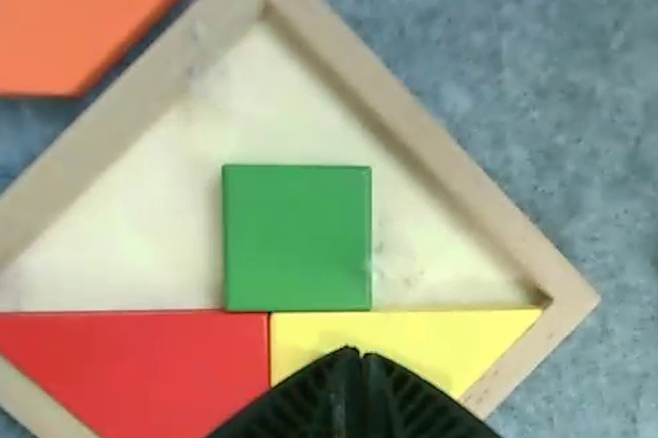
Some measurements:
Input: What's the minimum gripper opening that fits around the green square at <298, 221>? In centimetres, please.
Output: About 3.5cm.
